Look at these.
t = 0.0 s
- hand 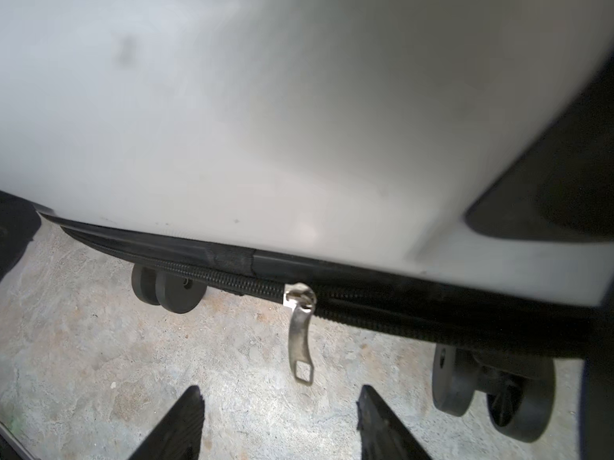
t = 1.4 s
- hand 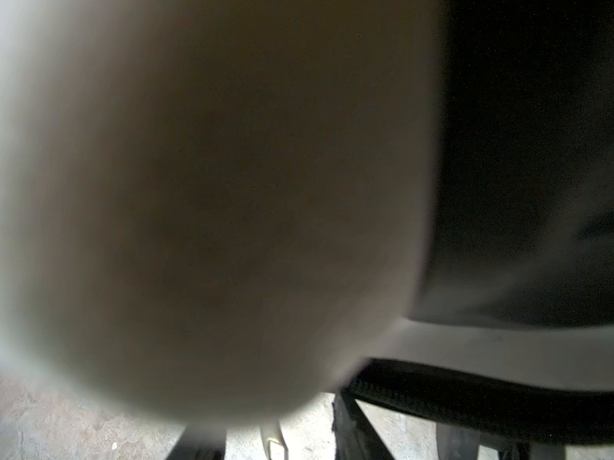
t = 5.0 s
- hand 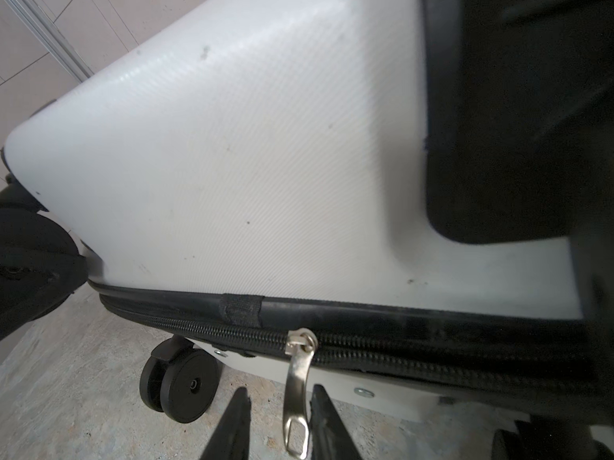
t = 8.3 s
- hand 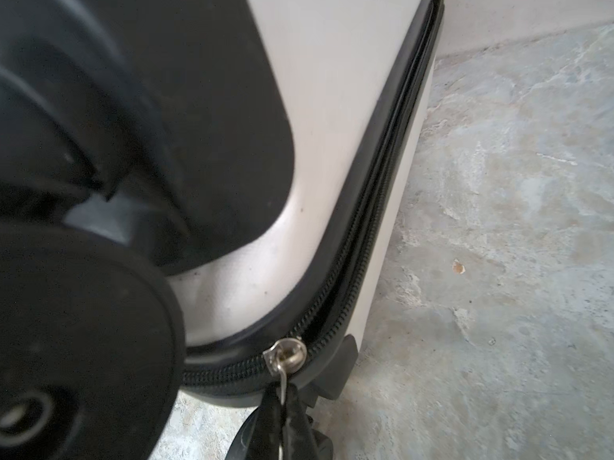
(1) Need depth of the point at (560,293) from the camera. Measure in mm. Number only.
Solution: 197
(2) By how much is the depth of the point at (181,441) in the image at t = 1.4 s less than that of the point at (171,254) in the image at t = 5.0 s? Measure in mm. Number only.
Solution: 49
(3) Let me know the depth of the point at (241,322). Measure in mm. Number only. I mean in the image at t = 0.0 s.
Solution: 248
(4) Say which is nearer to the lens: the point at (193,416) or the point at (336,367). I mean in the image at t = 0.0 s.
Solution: point at (193,416)
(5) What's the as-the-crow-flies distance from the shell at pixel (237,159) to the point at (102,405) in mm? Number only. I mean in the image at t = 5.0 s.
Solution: 377
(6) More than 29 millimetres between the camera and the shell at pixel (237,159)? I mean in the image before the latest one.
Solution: Yes.
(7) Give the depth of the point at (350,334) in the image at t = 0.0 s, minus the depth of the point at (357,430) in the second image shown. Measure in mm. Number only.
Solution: 154
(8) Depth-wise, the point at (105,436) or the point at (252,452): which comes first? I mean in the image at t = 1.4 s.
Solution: point at (252,452)
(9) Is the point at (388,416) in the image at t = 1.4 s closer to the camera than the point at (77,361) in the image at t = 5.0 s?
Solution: Yes.
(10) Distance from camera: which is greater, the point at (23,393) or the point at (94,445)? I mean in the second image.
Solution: point at (23,393)
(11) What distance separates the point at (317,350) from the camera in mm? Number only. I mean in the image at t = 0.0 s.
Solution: 225
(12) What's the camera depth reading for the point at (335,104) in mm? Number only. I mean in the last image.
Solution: 92
